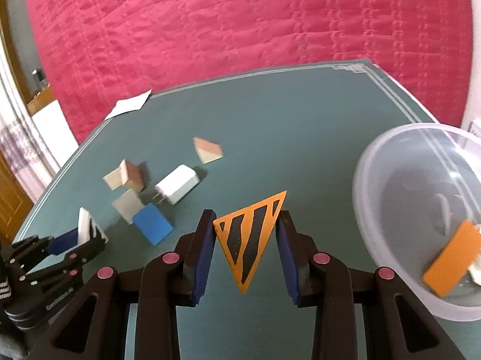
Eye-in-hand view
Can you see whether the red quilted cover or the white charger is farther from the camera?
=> red quilted cover
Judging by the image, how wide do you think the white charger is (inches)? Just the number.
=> 1.2
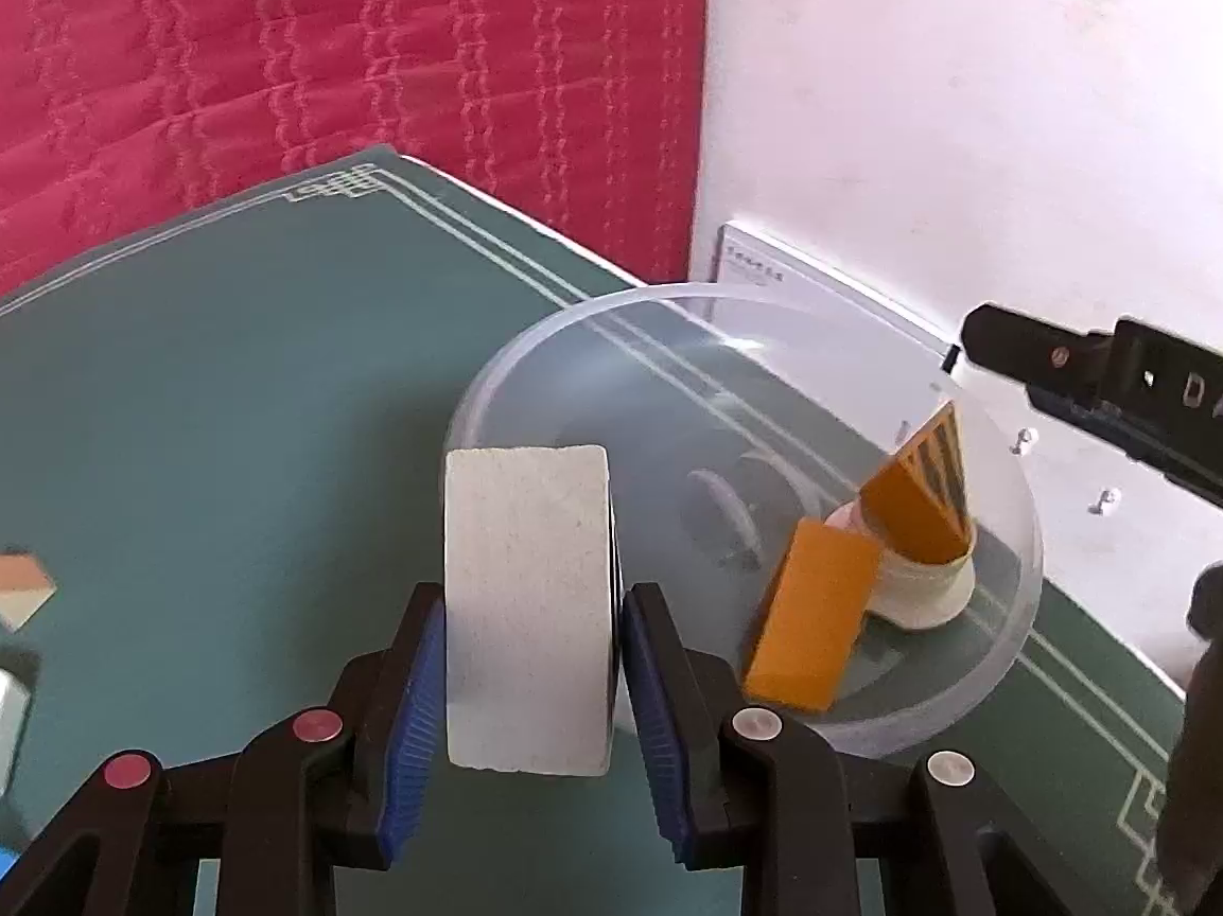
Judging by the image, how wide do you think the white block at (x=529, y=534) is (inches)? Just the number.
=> 1.2
